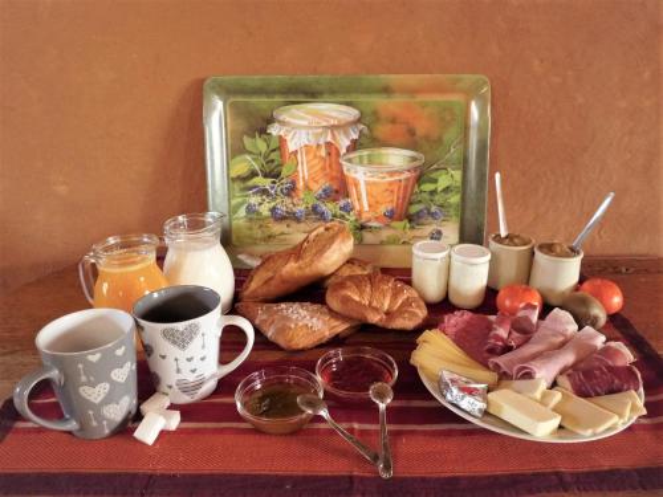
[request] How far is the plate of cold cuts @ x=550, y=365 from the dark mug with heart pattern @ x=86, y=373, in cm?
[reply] I'd say 48.2 centimeters.
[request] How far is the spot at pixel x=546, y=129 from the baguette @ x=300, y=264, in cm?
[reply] I'd say 42.8 centimeters.
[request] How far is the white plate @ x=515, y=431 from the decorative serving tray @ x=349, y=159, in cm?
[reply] I'd say 50.4 centimeters.
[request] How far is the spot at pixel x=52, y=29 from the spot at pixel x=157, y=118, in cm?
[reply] I'd say 19.1 centimeters.
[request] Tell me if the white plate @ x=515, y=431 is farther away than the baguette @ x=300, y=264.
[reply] no
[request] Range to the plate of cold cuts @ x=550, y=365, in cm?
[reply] It's about 81.6 centimeters away.
